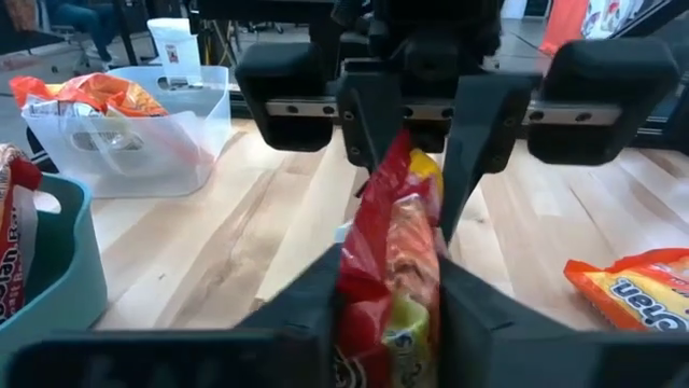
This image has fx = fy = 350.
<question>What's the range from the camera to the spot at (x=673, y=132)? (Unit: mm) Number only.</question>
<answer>444</answer>
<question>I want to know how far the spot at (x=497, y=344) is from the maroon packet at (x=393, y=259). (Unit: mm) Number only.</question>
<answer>35</answer>
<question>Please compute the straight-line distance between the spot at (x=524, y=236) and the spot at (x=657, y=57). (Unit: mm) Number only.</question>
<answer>184</answer>
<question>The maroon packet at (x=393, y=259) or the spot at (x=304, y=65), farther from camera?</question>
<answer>spot at (x=304, y=65)</answer>
